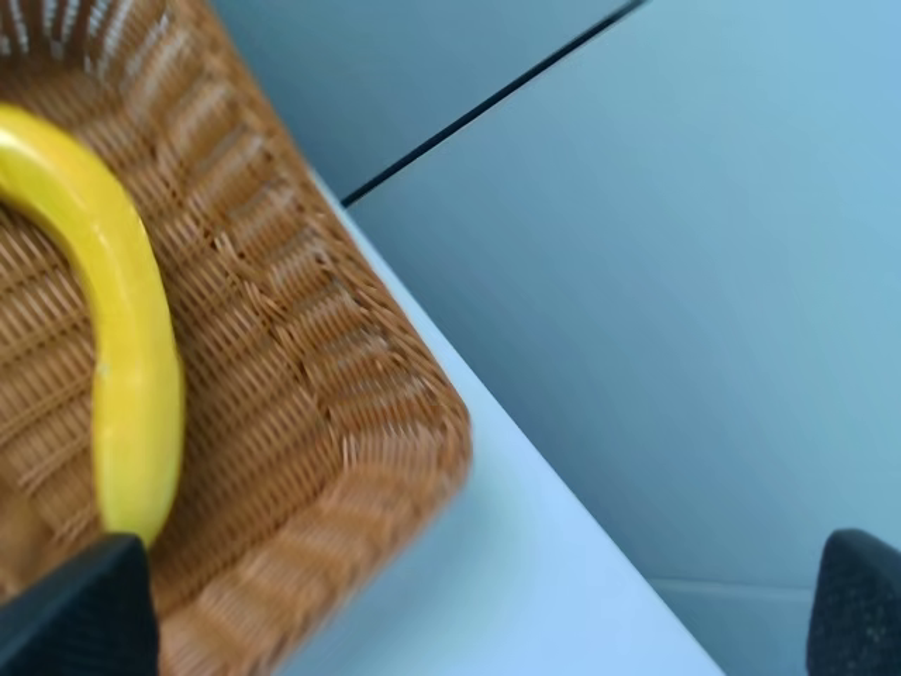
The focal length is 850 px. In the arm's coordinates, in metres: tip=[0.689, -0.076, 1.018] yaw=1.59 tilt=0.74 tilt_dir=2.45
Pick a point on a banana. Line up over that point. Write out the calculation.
Banana: pixel (135, 338)
Where the gripper would land: (124, 505)
Error right in the picture ≈ 0.001 m
Error up in the picture ≈ 0.068 m
Picture right, in the arm's axes = (cos(yaw), sin(yaw)) = (cos(1.59), sin(1.59)) = (-0.019, 1.000)
Picture up, in the arm's axes = (-sin(yaw), cos(yaw)) = (-1.000, -0.019)
Move = error right * picture right + error up * picture up = 0.001 * (-0.019, 1.000) + 0.068 * (-1.000, -0.019) = (-0.068, 0.000) m
New position = tip + move = (0.689, -0.076) + (-0.068, 0.000) = (0.621, -0.076) m
Length of the move = sqrt((-0.068)^2 + 0.000^2) = 0.068 m
Lined up to begin with (within 0.02 m)? 0.068 >= 0.02, so no
